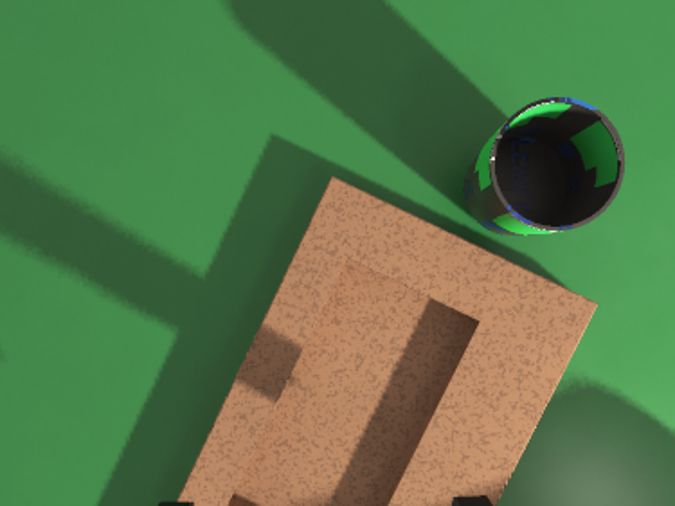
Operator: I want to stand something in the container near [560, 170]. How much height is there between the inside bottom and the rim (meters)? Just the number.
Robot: 0.036
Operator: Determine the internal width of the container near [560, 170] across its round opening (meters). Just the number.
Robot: 0.031
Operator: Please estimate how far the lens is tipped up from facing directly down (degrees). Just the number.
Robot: 2
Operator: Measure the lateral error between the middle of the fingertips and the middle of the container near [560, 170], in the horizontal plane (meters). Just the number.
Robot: 0.111
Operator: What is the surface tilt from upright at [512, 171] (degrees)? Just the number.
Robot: 90
